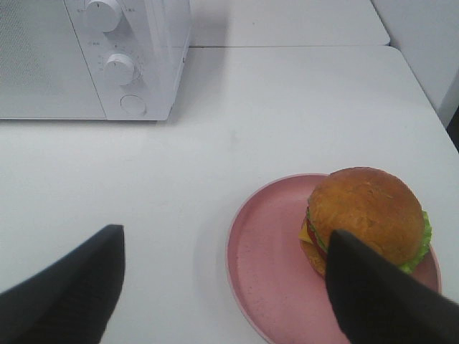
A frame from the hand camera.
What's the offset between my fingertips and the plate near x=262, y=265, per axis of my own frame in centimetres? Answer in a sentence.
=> The fingertips need to go 4 centimetres right, 16 centimetres down and 21 centimetres forward.
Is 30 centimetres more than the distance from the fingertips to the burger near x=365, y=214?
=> Yes
